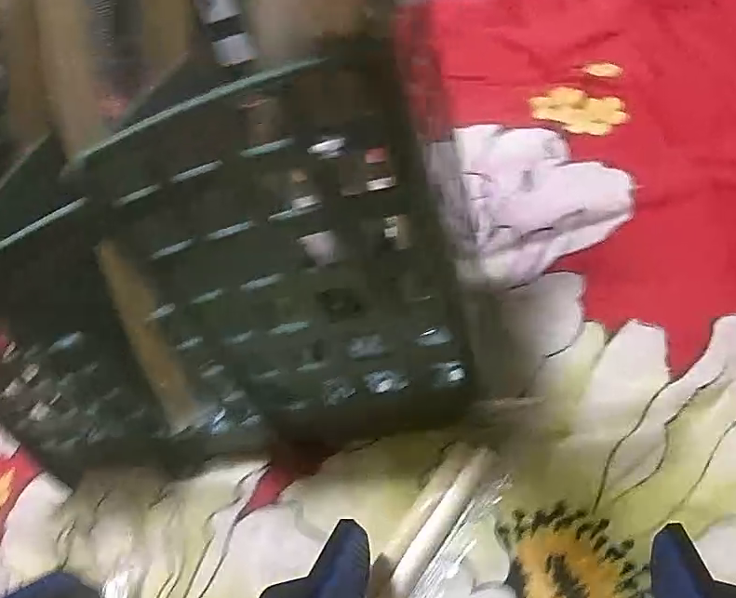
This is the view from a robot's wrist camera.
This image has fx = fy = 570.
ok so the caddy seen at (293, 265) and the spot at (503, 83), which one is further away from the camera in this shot The spot at (503, 83)
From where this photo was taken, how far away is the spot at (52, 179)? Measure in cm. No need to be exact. 14 cm
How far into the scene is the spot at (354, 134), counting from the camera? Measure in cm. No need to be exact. 9 cm
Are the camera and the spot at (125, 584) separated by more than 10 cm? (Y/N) Y
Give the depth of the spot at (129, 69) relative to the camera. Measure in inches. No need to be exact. 5 in
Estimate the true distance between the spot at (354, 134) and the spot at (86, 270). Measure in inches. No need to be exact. 3 in
